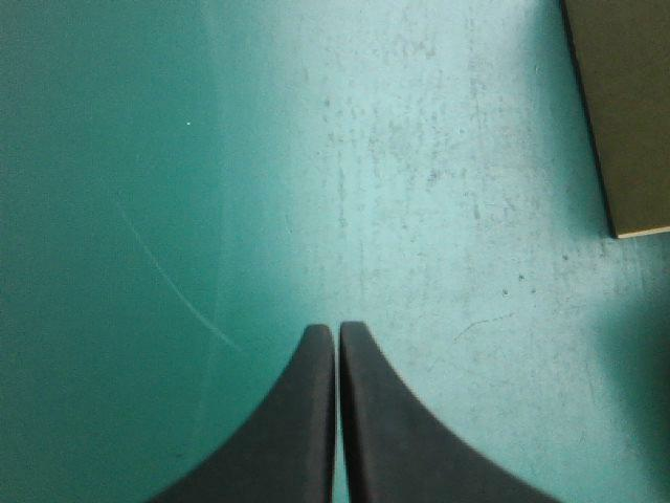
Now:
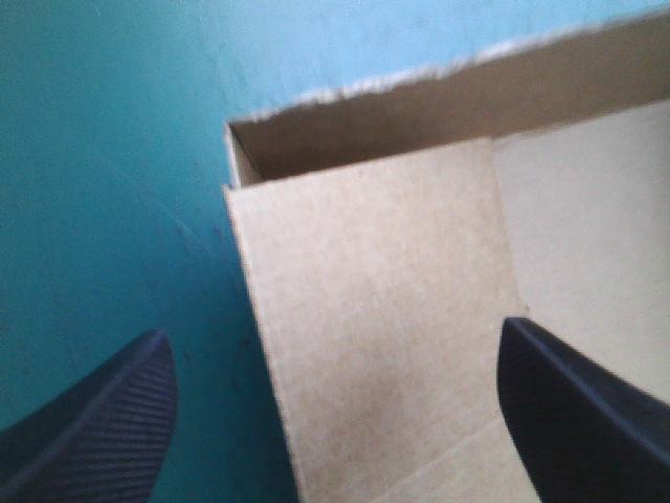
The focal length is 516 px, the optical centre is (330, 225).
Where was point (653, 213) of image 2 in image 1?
out of view
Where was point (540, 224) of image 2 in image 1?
out of view
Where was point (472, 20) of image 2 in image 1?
out of view
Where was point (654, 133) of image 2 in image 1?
out of view
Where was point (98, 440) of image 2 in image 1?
on the gripper
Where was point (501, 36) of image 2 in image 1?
out of view
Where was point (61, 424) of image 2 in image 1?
on the gripper
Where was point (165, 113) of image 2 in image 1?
out of view
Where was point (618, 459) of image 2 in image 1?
on the gripper
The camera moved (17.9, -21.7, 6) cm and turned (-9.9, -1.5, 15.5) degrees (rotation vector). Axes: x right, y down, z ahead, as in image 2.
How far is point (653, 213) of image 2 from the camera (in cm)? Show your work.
In image 1: out of view, so can't triangulate
Depth by eye ≈ 23.7 cm
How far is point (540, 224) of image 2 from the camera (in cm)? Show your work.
In image 1: out of view, so can't triangulate
Depth by eye ≈ 23.5 cm
